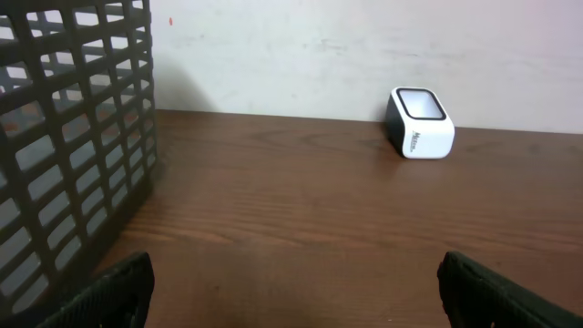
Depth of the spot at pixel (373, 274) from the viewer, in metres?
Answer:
About 0.297 metres
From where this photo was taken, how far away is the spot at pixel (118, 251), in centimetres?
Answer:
About 30.1 centimetres
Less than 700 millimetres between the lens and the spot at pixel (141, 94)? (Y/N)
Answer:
Y
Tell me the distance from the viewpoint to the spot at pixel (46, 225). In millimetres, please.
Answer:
About 202 millimetres
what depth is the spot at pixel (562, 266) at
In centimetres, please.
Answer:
About 32.2 centimetres
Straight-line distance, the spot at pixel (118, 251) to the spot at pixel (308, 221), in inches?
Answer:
About 8.1 inches
